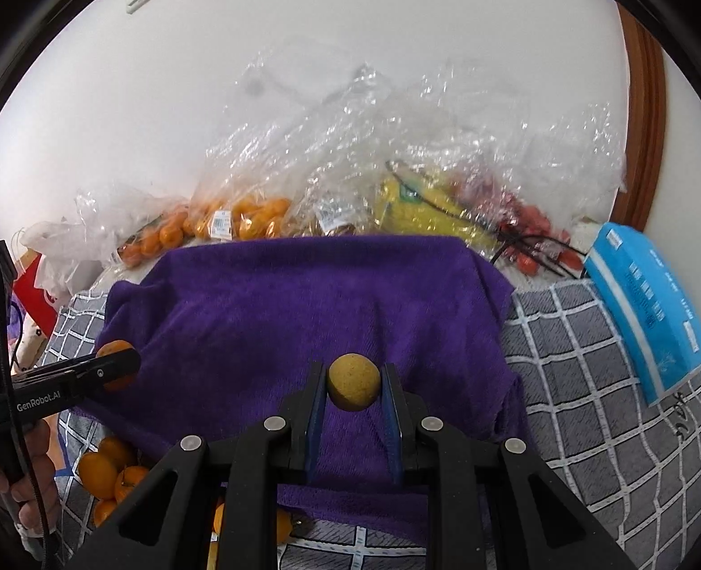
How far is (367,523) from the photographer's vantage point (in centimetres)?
9.3

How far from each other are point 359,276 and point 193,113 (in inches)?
14.51

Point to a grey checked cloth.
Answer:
(586, 377)

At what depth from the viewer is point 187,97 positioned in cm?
29.7

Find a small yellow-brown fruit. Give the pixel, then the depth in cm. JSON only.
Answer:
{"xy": [353, 387], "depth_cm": 10.8}

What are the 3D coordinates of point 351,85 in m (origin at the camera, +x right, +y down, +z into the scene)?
(0.001, -0.255, 0.286)

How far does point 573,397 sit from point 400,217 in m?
0.224

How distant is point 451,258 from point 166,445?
0.797ft

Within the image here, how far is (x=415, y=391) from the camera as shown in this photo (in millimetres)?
157

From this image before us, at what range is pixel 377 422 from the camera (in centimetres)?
14.4

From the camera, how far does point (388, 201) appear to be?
27.3 cm

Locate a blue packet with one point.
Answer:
(649,305)

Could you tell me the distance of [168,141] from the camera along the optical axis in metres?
0.344

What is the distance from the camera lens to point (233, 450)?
0.065 meters

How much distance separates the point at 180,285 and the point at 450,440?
0.999 feet

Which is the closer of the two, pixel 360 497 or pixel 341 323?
pixel 360 497

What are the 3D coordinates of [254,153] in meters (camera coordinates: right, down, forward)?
(-0.122, -0.169, 0.310)

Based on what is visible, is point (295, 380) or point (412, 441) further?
point (295, 380)

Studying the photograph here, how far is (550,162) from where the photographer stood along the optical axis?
0.812 ft

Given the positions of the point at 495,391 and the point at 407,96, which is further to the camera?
the point at 407,96

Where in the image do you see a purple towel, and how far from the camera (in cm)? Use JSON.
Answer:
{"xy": [303, 310], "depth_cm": 22.7}
